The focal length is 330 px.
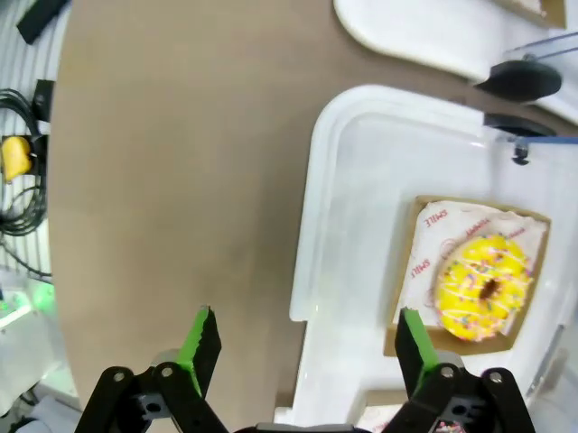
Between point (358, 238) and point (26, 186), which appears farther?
point (26, 186)

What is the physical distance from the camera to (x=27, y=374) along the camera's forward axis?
34.6 centimetres

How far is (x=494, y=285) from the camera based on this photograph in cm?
23.3

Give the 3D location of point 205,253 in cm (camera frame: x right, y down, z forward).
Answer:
(-6.8, 2.4, 25.9)

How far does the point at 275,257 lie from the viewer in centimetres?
25.9

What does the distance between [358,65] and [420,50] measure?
4.9 cm

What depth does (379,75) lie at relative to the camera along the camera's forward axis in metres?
0.229

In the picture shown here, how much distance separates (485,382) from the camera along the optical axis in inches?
3.18

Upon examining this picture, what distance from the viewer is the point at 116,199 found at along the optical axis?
0.817ft

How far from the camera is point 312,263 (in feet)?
0.775

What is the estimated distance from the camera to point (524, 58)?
6.66 inches

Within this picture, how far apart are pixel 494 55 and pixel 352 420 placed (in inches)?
14.50

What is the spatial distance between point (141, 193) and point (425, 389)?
243mm

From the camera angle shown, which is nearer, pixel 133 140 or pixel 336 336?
pixel 133 140

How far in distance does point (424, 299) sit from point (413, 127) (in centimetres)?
14.5

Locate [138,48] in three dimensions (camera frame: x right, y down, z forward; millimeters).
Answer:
(-124, -144, 222)

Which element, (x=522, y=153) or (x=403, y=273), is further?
(x=403, y=273)

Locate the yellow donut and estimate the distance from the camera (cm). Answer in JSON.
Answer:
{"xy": [483, 289], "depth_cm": 23.3}
